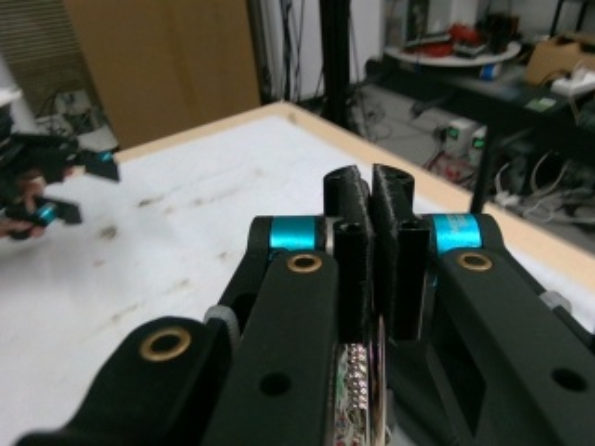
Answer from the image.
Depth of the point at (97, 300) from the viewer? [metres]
0.42 meters.
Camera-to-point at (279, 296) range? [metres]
0.07 meters.
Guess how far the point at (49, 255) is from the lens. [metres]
0.48 meters.
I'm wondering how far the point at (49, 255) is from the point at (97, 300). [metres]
0.11 meters.
